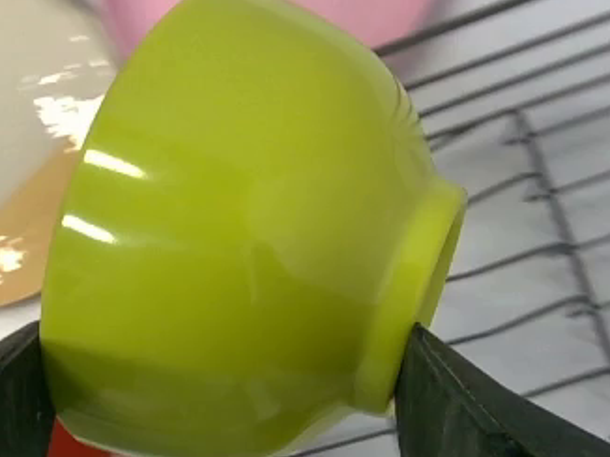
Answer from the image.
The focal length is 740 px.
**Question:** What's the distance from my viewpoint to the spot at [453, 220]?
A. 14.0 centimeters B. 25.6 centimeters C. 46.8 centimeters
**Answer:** A. 14.0 centimeters

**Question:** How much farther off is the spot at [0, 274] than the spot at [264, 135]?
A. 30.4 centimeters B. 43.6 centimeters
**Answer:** A. 30.4 centimeters

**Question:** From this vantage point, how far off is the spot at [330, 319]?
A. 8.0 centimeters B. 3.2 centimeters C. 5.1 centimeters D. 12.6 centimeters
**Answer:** D. 12.6 centimeters

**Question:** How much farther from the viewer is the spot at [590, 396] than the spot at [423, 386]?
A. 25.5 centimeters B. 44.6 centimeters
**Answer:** A. 25.5 centimeters

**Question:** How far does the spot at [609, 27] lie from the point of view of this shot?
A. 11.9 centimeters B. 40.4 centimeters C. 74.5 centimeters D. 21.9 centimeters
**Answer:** B. 40.4 centimeters

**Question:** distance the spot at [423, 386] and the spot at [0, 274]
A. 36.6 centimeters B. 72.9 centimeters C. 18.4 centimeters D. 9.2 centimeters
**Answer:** A. 36.6 centimeters

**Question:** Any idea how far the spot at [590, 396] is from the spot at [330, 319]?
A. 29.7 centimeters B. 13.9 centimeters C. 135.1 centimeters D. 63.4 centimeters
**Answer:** A. 29.7 centimeters

